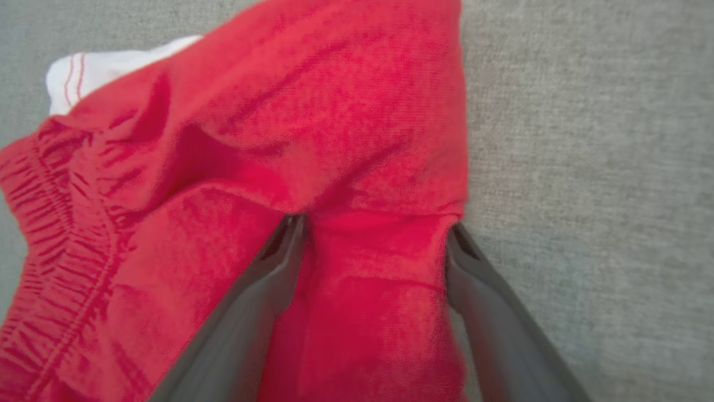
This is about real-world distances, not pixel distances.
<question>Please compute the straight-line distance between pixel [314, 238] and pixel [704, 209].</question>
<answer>My estimate is 10.4 centimetres.</answer>
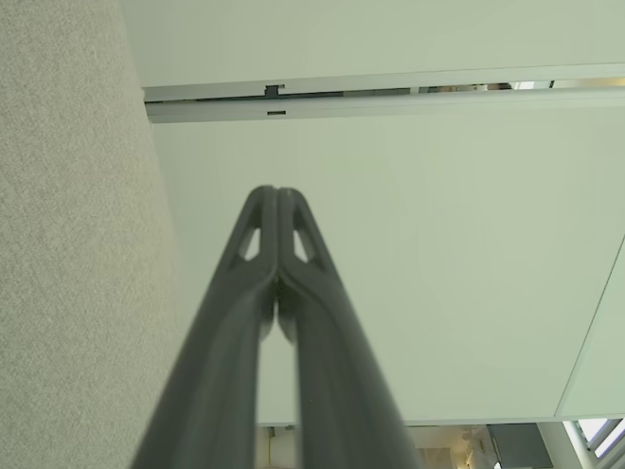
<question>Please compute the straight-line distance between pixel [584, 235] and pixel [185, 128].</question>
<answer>My estimate is 89.0 centimetres.</answer>
